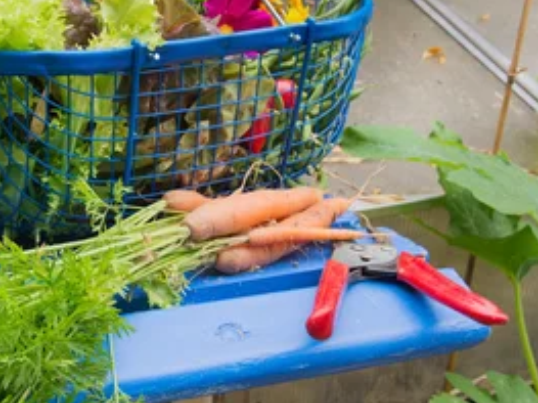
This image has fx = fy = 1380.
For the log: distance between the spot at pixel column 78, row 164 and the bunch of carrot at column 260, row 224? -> 5.9 inches.
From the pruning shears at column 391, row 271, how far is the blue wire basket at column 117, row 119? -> 9.4 inches.
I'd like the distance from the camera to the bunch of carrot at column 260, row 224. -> 41.7 inches.
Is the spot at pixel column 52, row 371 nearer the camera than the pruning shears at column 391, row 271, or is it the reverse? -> The spot at pixel column 52, row 371.
